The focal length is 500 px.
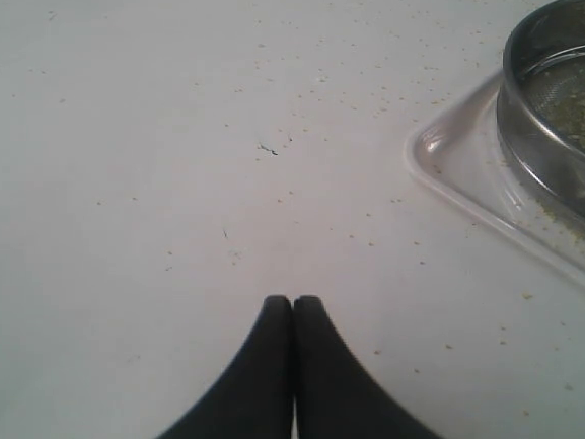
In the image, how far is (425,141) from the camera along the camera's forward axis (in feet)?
1.026

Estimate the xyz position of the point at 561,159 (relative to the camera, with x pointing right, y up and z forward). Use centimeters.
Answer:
(13.1, 2.9, 24.6)

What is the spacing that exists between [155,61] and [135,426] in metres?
0.271

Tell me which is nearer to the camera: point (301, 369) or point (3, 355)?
point (301, 369)

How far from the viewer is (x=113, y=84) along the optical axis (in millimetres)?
363

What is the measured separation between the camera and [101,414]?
0.215 meters

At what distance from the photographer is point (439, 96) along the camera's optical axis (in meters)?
0.345

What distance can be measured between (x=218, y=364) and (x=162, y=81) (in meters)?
0.224

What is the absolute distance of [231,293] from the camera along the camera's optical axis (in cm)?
25.0

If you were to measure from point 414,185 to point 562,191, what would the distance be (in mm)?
75

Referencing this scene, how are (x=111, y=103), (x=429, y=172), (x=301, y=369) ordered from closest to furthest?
(x=301, y=369) < (x=429, y=172) < (x=111, y=103)

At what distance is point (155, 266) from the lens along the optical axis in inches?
10.30

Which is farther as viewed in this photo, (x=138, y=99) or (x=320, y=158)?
(x=138, y=99)

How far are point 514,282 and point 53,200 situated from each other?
0.256m

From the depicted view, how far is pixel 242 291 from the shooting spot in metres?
0.251

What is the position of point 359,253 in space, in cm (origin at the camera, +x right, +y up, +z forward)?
(3.5, -1.8, 26.4)

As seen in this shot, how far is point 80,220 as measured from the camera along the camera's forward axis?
28.2cm
